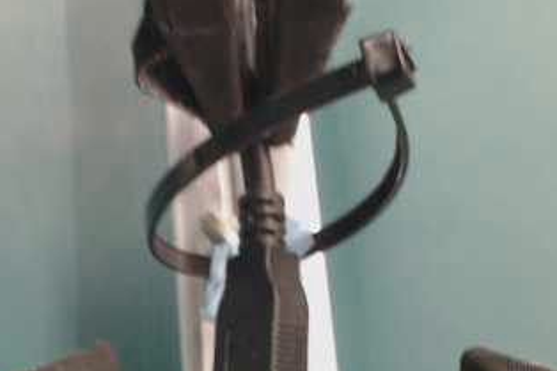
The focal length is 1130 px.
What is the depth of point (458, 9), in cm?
27.9
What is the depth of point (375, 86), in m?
0.158
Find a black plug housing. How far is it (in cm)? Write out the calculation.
Pixel: (263, 315)
Opposite edges: (217, 326), (308, 329)
Size in pixels = √((308 − 217)² + (329 − 326)²) = 91 px
True size ≈ 1.5 cm
Depth = focal length × true size / size in pixels = 1130 × 1.5 / 91 = 18.6 cm
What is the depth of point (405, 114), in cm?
26.9
